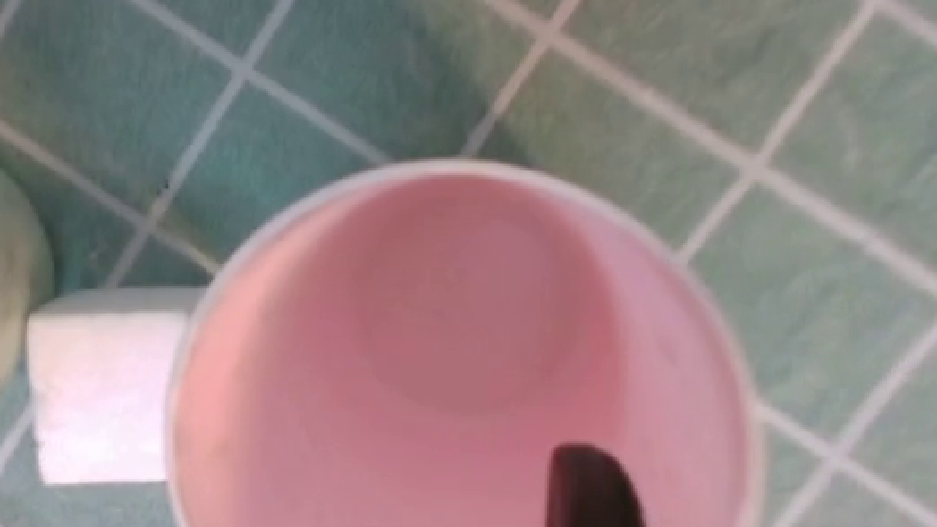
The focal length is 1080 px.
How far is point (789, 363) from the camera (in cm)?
24.9
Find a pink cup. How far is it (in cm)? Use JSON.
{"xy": [435, 322], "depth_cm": 22.8}
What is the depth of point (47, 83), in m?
0.229
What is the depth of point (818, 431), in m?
0.250
